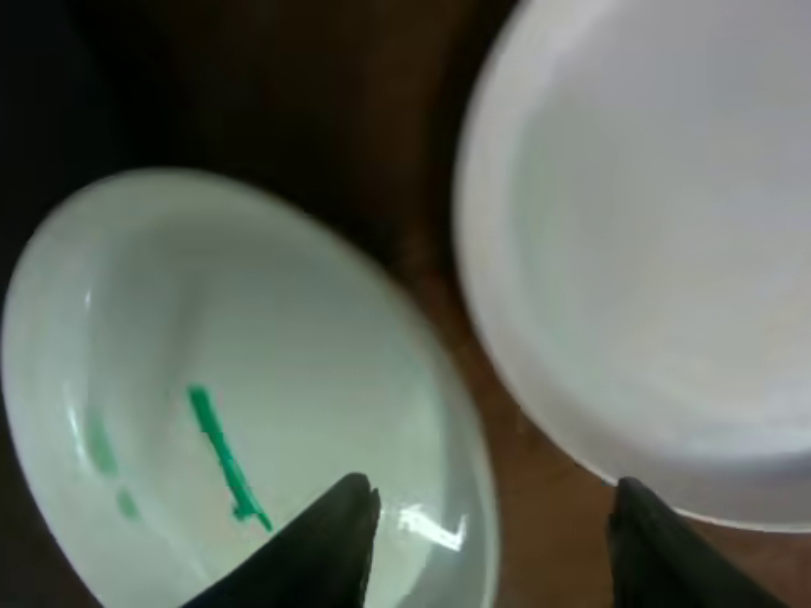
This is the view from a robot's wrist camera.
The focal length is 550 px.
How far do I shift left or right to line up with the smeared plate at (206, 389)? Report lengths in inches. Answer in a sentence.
Lining my fingers up with the smeared plate at (206, 389) takes a sideways move of 4.2 inches left.
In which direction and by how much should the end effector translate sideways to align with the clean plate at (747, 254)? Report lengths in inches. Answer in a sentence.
Centering the tool tip on the clean plate at (747, 254) calls for a sideways translation of 3.2 inches right.
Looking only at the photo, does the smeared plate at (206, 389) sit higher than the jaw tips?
Yes.
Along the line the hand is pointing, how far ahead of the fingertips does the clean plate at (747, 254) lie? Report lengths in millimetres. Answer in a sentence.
The along-axis distance from the fingertips to the clean plate at (747, 254) works out to 91 millimetres.
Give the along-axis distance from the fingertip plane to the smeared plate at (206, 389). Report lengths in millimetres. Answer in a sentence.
Measured along the approach axis, the fingertips are short of the smeared plate at (206, 389) by 99 millimetres.
